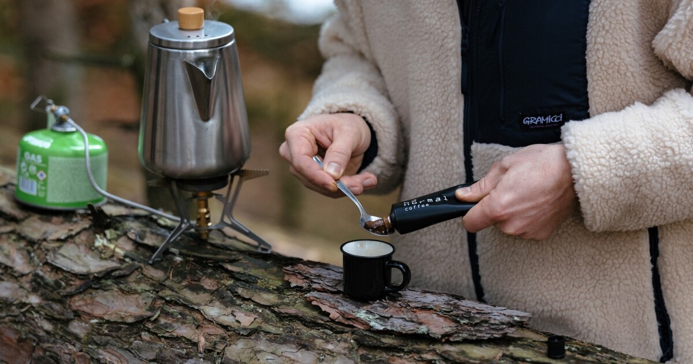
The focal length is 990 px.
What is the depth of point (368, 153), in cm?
114.8
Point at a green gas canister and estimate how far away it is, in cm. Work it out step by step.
Pixel: (59, 165)
Endpoints: (48, 100), (66, 209)
Size in pixels = √((66 - 48)² + (209 - 100)²) = 110 px
Physical size ≈ 13.8 cm
Depth = focal length × physical size / size in pixels = 990 × 13.8 / 110 = 124.2 cm
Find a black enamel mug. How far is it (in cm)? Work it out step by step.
Pixel: (371, 270)
Endpoints: (339, 249), (401, 289)
Size in pixels = √((401 - 339)² + (289 - 249)²) = 74 px
Physical size ≈ 7.4 cm
Depth = focal length × physical size / size in pixels = 990 × 7.4 / 74 = 99.0 cm
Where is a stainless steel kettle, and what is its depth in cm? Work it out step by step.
Pixel: (193, 100)
Endpoints: (191, 7), (195, 178)
Size in pixels = √((195 - 191)² + (178 - 7)²) = 171 px
Physical size ≈ 18.5 cm
Depth = focal length × physical size / size in pixels = 990 × 18.5 / 171 = 107.1 cm
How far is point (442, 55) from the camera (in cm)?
106.4
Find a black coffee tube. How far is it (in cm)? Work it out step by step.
Pixel: (427, 210)
Endpoints: (389, 221), (475, 202)
Size in pixels = √((475 - 389)² + (221 - 202)²) = 88 px
Physical size ≈ 8.8 cm
Depth = focal length × physical size / size in pixels = 990 × 8.8 / 88 = 99.0 cm
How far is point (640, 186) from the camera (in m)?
0.94
